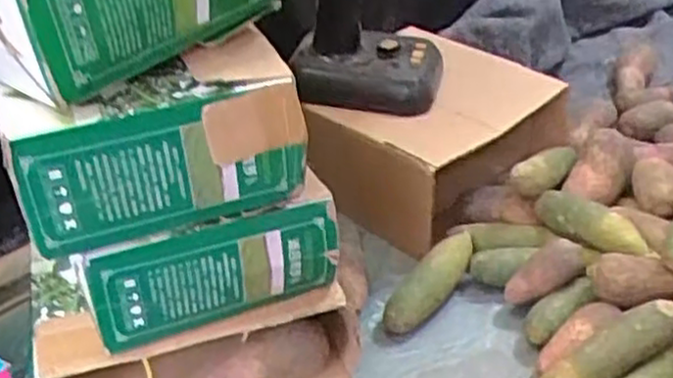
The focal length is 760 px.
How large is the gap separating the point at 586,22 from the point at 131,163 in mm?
1363

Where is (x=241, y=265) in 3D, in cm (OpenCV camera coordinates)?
(-10.3, 8.4, 82.5)

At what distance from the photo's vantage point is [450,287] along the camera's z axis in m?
1.06

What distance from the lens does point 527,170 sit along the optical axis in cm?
111.5

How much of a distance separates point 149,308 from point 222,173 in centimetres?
17.5

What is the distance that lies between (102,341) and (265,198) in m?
0.24

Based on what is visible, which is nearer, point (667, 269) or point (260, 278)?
point (260, 278)

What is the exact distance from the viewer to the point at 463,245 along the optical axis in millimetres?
1104

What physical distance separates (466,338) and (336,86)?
1.471ft

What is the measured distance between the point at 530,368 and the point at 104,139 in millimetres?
617

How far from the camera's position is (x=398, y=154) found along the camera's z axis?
3.637 ft

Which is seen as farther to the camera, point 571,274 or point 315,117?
point 315,117

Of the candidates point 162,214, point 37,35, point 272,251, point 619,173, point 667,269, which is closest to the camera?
point 37,35

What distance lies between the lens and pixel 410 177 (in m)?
1.12

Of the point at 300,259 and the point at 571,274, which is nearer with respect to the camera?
the point at 300,259

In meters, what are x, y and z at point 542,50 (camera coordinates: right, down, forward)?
(0.440, -0.297, 1.641)

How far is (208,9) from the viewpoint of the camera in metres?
0.72

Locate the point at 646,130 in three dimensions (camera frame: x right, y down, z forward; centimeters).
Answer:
(56.2, -10.6, 139.1)

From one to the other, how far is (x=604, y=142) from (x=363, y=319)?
477 mm

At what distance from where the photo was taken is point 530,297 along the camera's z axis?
101.5cm

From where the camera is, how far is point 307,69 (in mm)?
1209

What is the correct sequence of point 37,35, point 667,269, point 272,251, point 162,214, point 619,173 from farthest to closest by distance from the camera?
point 619,173 → point 667,269 → point 272,251 → point 162,214 → point 37,35

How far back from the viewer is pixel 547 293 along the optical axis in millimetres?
1006
